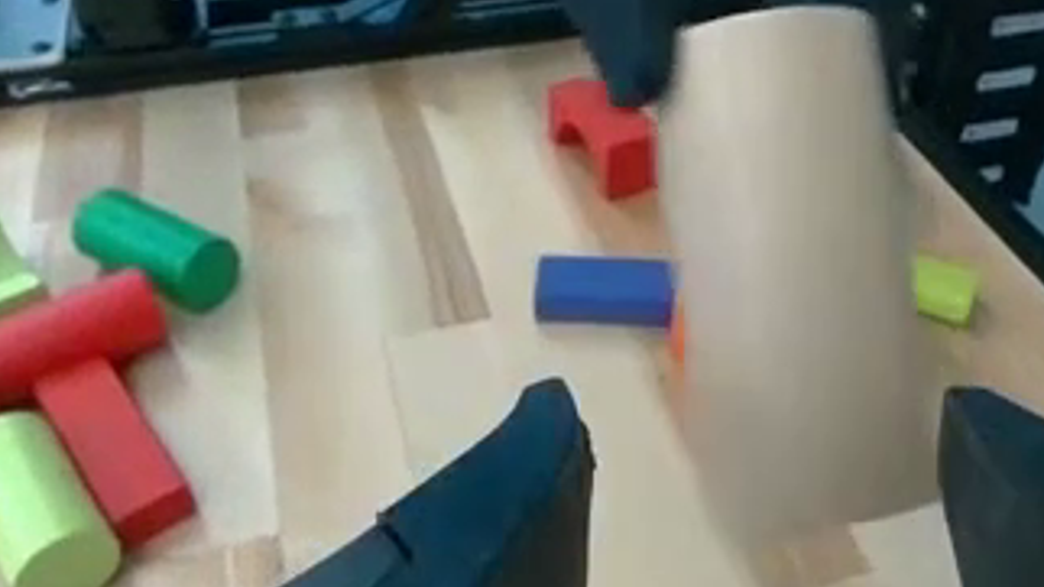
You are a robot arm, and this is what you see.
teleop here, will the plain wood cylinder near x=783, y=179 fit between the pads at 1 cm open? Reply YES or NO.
NO.
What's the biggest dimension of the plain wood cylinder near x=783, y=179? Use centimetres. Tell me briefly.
6.0 cm end to end.
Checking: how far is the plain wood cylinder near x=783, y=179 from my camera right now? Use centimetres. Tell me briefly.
The plain wood cylinder near x=783, y=179 sits about 12.3 cm away.
